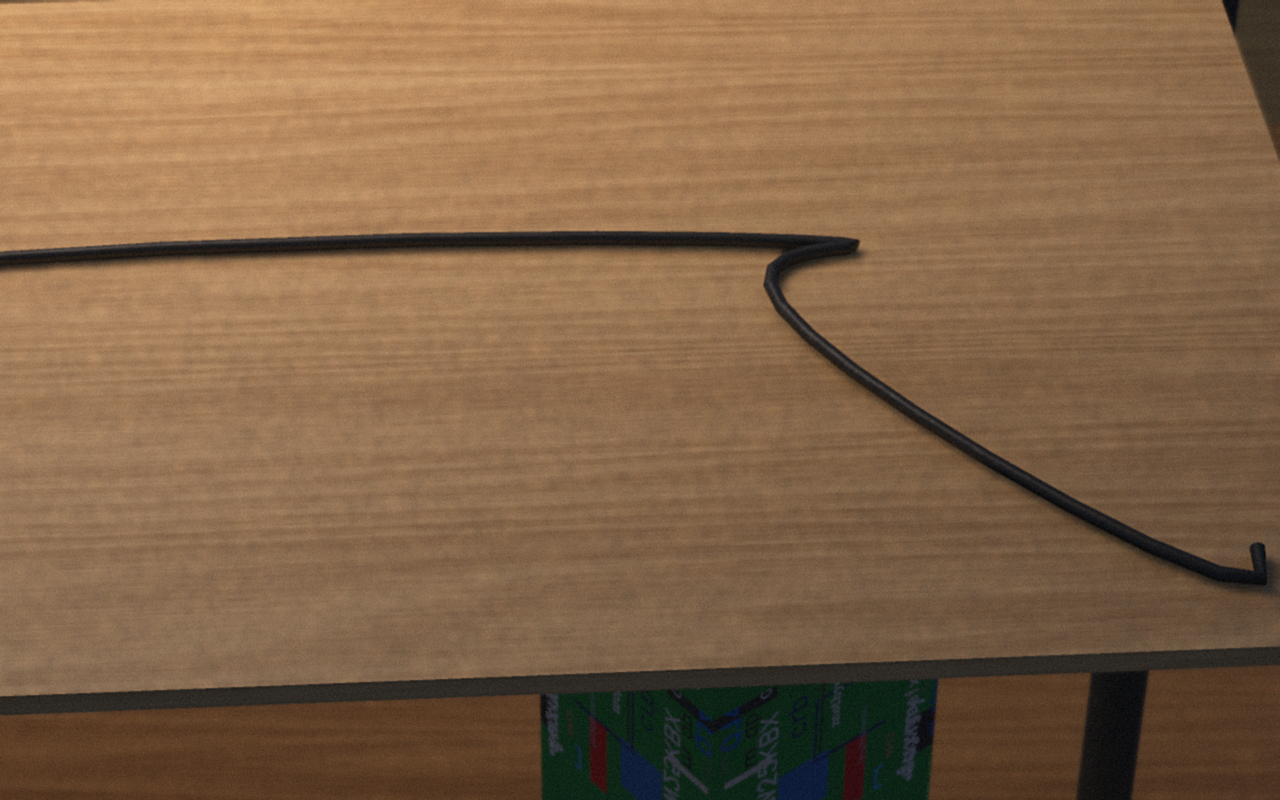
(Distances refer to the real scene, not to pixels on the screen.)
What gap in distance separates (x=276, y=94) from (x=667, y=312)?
12.3 centimetres

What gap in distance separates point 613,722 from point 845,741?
5.8cm

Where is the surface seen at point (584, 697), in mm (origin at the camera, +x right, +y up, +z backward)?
(-14, -75, -867)

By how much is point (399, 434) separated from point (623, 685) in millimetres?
84

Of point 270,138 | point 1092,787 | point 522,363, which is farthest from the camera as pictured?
point 1092,787

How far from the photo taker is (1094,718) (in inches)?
39.40

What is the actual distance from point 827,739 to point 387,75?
19.8 centimetres

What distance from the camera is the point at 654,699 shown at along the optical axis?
0.84 metres

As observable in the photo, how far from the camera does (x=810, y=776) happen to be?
0.86 metres

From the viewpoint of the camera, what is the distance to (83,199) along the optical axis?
0.77 meters

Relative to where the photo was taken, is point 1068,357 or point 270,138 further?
point 270,138

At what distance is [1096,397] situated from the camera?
715 millimetres

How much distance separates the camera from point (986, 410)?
0.71 metres

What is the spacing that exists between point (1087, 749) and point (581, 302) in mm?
331

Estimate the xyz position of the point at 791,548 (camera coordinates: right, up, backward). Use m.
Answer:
(0.030, -0.029, -0.677)

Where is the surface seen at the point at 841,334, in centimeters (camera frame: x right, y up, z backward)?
(4.3, 1.4, -73.1)

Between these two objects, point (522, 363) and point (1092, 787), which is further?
point (1092, 787)

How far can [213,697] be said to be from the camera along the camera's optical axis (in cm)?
64.7

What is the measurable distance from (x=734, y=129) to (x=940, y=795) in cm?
32.1

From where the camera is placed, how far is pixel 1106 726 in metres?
1.00

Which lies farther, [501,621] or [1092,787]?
[1092,787]

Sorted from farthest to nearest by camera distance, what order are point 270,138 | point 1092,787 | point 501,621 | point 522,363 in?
point 1092,787 > point 270,138 > point 522,363 > point 501,621

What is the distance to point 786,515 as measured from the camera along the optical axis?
685 mm
